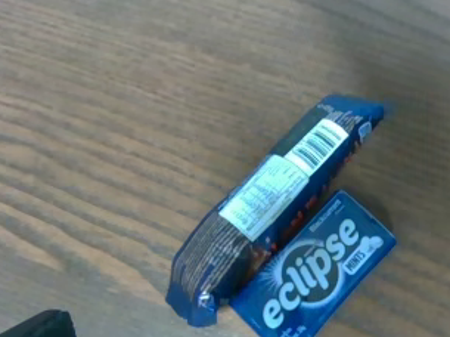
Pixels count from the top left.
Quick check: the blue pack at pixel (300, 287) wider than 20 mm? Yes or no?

Yes.

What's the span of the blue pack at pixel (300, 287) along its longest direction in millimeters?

75 mm.

